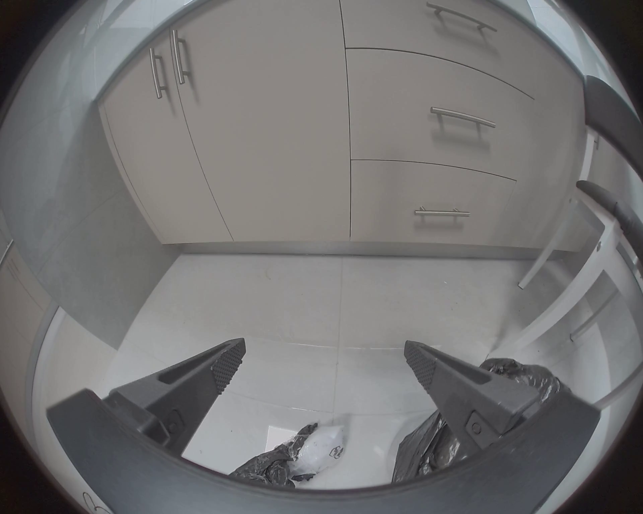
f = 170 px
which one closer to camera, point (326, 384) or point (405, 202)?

Point (326, 384).

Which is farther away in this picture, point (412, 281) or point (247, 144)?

Point (412, 281).

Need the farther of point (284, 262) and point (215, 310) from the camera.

Point (284, 262).

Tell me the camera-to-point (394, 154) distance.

Approx. 12.3 in.

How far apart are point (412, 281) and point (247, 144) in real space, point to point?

Approx. 22.8 in.

